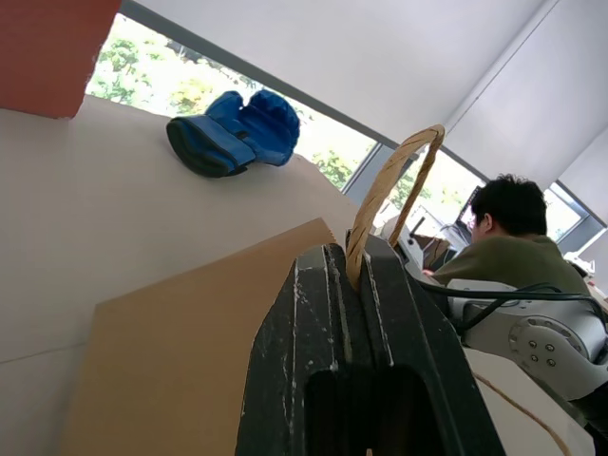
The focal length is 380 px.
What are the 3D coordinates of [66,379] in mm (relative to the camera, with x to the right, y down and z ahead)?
(-151, 96, 235)

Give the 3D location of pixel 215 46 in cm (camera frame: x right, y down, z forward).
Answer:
(-21.2, -43.5, 88.6)

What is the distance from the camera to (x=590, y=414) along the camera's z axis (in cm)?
27.2

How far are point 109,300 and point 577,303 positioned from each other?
0.360 m

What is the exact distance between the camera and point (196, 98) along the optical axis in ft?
3.609

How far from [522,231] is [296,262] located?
1.124m

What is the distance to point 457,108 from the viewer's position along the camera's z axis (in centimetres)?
148.6

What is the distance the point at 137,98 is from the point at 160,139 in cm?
54.8

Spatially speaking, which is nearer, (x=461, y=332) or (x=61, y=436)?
(x=61, y=436)

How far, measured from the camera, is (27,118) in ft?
1.421

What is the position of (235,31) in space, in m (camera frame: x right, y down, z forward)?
(-0.164, -0.469, 0.885)

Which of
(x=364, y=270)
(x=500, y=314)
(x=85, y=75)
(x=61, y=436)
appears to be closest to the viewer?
(x=364, y=270)

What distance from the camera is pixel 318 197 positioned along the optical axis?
31.50 inches

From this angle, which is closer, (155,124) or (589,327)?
(589,327)

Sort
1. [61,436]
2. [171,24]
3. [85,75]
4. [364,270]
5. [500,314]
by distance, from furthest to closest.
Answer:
[171,24] → [85,75] → [500,314] → [61,436] → [364,270]

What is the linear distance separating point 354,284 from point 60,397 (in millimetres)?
241

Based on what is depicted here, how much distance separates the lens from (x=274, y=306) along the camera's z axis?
0.068m

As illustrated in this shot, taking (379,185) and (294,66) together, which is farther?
(294,66)

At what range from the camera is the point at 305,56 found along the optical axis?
3.345 feet

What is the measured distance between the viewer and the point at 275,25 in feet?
3.021

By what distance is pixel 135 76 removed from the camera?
990mm

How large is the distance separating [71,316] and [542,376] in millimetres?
359

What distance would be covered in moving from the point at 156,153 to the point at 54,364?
364 millimetres
